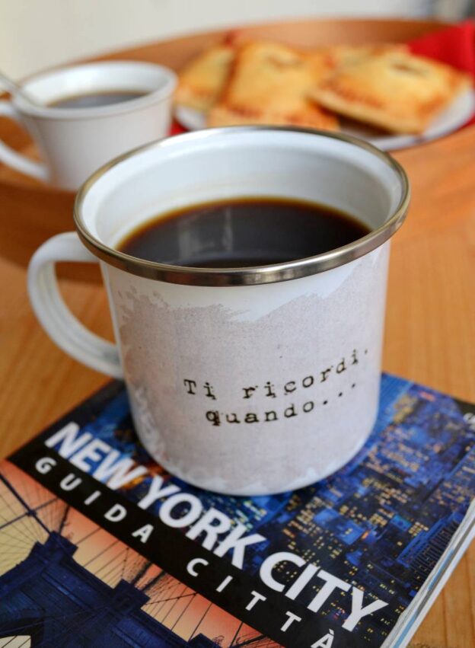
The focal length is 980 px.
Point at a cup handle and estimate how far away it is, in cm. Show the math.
Pixel: (58, 309)
Edges: (42, 245), (107, 375)
Size in the image = sqrt((107 - 42)^2 + (375 - 245)^2) = 145 px
True size: about 4.3 cm
Distance from the camera = focal length * true size / size in the image = 980 * 4.3 / 145 = 29.1 cm
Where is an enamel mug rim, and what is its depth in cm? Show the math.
Pixel: (247, 272)
Edges: (76, 228), (405, 212)
Size in the image = sqrt((405 - 76)^2 + (228 - 212)^2) = 329 px
True size: about 8.0 cm
Distance from the camera = focal length * true size / size in the image = 980 * 8.0 / 329 = 23.8 cm
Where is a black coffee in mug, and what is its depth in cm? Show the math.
Pixel: (243, 234)
Edges: (120, 243), (365, 225)
Size in the image = sqrt((365 - 120)^2 + (243 - 225)^2) = 246 px
True size: about 7.4 cm
Distance from the camera = focal length * true size / size in the image = 980 * 7.4 / 246 = 29.5 cm
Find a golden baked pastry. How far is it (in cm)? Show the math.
Pixel: (390, 90)
Edges: (313, 90), (468, 85)
Size in the image = sqrt((468 - 313)^2 + (90 - 85)^2) = 155 px
True size: about 7.2 cm
Distance from the camera = focal length * true size / size in the image = 980 * 7.2 / 155 = 45.5 cm
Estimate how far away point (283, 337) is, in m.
0.25
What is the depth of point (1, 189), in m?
0.37
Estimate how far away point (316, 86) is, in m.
0.47
